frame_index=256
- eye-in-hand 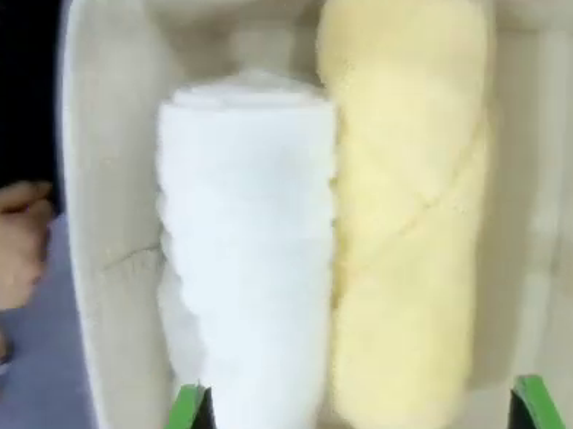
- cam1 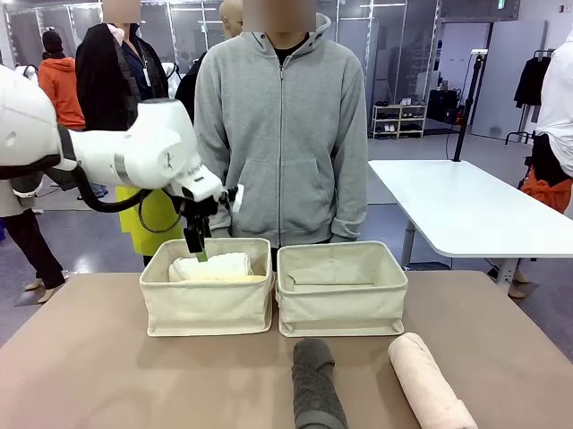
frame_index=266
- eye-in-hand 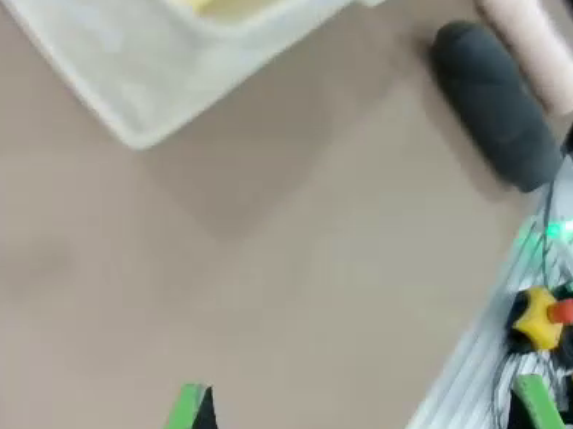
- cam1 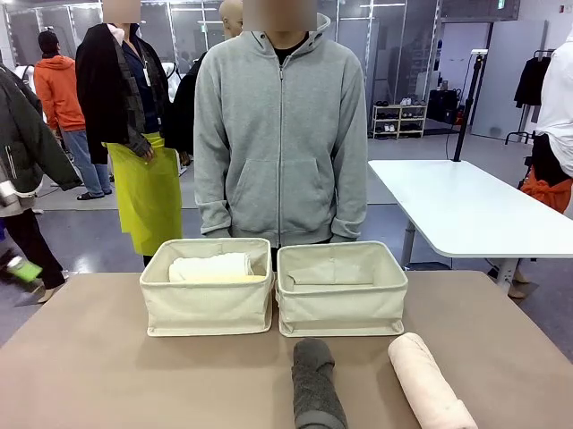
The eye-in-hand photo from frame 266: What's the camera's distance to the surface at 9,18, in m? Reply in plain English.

Close to 0.327 meters.

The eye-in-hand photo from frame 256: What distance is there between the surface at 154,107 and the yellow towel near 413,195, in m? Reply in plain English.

Close to 0.125 meters.

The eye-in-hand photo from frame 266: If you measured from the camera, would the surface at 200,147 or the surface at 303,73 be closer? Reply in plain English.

Should be the surface at 200,147.

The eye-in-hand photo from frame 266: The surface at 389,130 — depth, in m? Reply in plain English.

0.506 meters or so.

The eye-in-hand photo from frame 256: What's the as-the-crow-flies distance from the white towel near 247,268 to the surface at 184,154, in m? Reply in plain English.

The distance is about 0.054 meters.

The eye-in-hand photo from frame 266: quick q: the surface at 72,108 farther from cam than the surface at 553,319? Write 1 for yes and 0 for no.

0

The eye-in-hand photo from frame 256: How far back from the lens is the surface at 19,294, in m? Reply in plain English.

It's 0.379 meters away.

